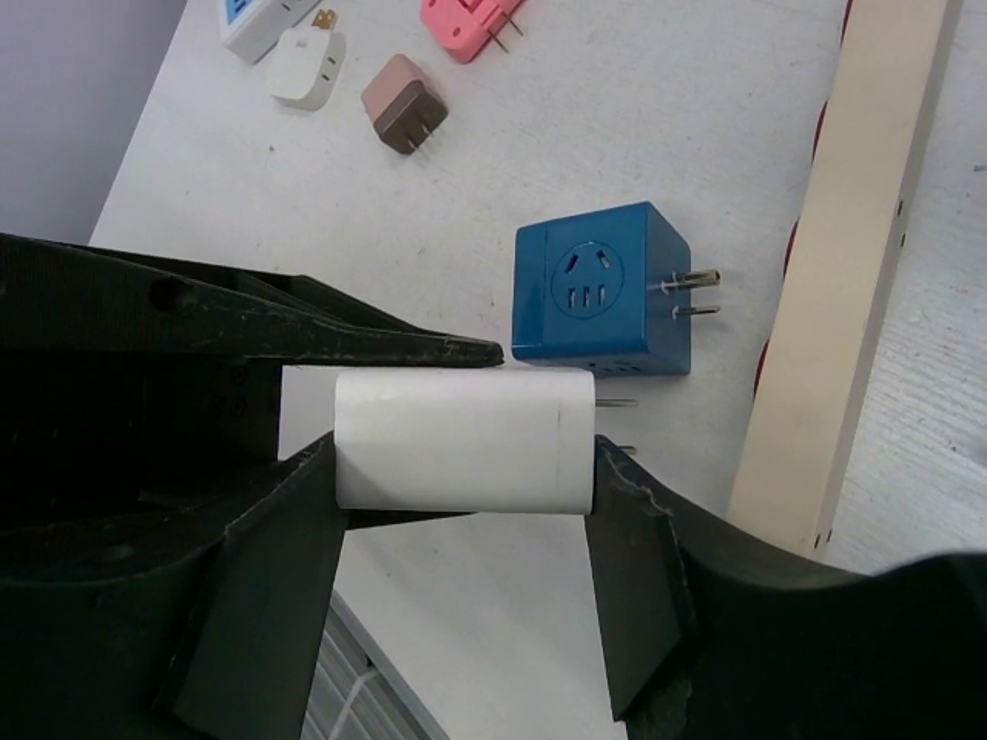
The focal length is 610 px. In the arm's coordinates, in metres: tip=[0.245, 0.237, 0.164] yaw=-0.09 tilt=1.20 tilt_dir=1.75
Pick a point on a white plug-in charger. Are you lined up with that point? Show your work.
White plug-in charger: pixel (310, 53)
Where the gripper would land if lowered straight down: (468, 446)
Gap right in the image ≈ -0.236 m
Gap up in the image ≈ 0.312 m
Image right, in the arm's axes = (cos(yaw), sin(yaw)) = (cos(-0.09), sin(-0.09)) = (0.996, -0.090)
Image up, in the arm's axes = (-sin(yaw), cos(yaw)) = (0.090, 0.996)
Move = gap right · image right + gap up · image up = -0.236 · (0.996, -0.090) + 0.312 · (0.090, 0.996) = (-0.207, 0.332) m
New position = tip + move = (0.245, 0.237) + (-0.207, 0.332) = (0.038, 0.569) m
Distance to move = √((-0.207)² + 0.332²) = 0.391 m
Lined up (within 0.02 m)? 0.391 ≥ 0.02, so no
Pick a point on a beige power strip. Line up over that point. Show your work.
Beige power strip: pixel (899, 39)
Where the gripper would land if lowered straight down: (468, 446)
Gap right in the image ≈ 0.105 m
Gap up in the image ≈ 0.137 m
Image right, in the arm's axes = (cos(yaw), sin(yaw)) = (cos(-0.09), sin(-0.09)) = (0.996, -0.090)
Image up, in the arm's axes = (-sin(yaw), cos(yaw)) = (0.090, 0.996)
Move = gap right · image right + gap up · image up = 0.105 · (0.996, -0.090) + 0.137 · (0.090, 0.996) = (0.117, 0.127) m
New position = tip + move = (0.245, 0.237) + (0.117, 0.127) = (0.362, 0.364) m
Distance to move = √(0.117² + 0.127²) = 0.173 m
Lined up already (within 0.02 m)? 0.173 ≥ 0.02, so no
